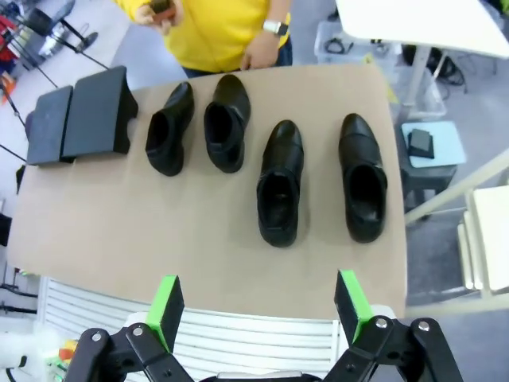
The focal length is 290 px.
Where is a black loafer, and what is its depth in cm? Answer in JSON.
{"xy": [278, 190], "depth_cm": 55.6}
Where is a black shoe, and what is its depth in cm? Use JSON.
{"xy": [228, 111], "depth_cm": 58.1}
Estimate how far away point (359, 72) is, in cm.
64.8
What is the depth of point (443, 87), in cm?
150.4
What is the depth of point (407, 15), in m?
0.692
